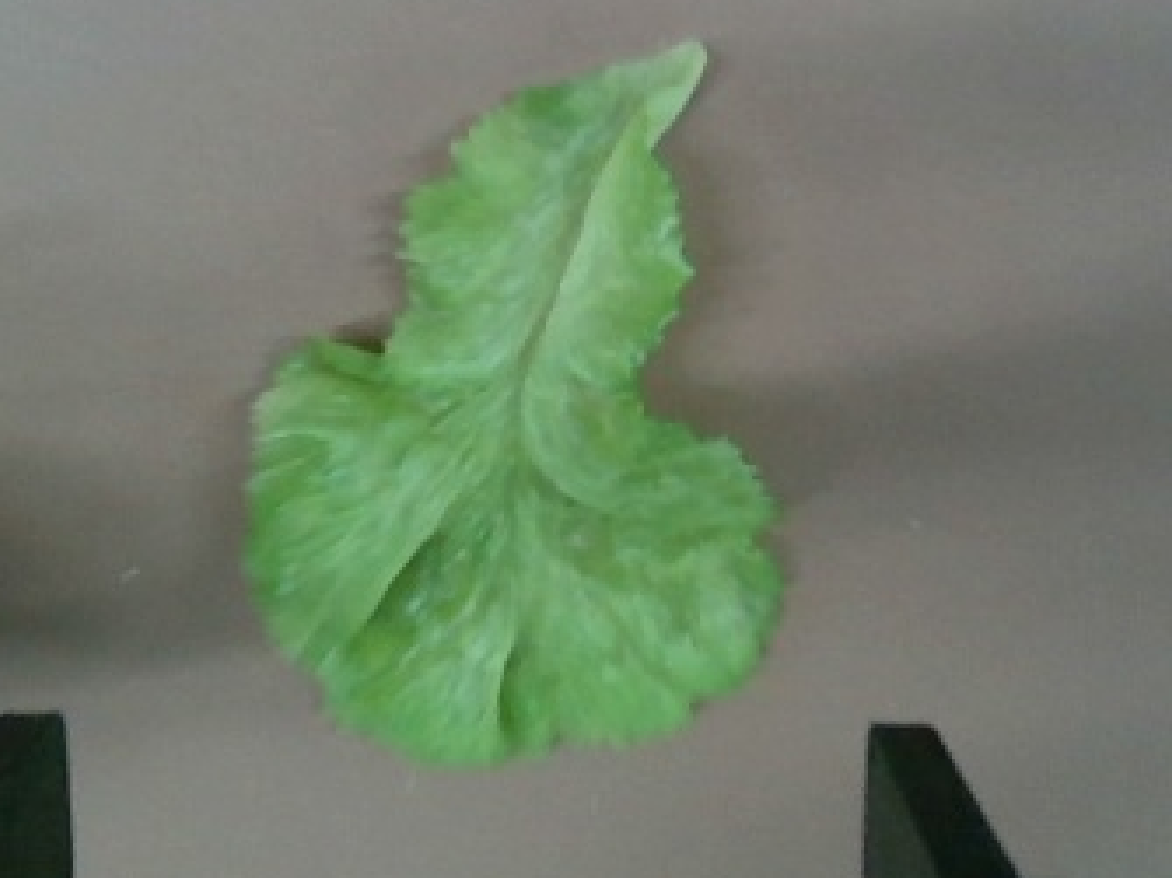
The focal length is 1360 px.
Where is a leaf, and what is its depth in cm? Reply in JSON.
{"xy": [509, 484], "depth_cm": 29.1}
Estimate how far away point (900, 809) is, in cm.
13.0
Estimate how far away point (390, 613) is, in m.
0.301
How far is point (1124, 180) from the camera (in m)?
0.289
